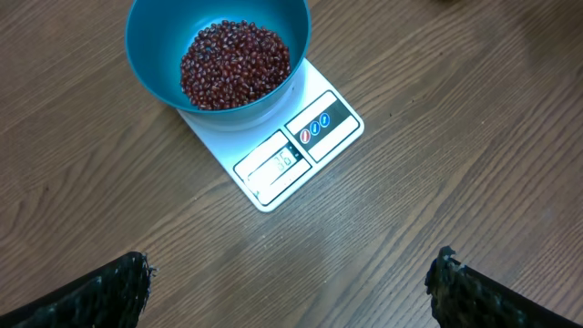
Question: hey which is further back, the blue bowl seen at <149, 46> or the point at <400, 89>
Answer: The point at <400, 89>

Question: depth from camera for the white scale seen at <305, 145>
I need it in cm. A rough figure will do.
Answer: 33 cm

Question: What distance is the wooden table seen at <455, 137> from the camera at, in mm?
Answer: 346 mm

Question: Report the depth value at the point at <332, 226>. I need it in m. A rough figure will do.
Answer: 0.33 m

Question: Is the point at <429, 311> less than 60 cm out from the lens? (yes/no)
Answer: Yes

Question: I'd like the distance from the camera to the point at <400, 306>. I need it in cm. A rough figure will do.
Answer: 31 cm

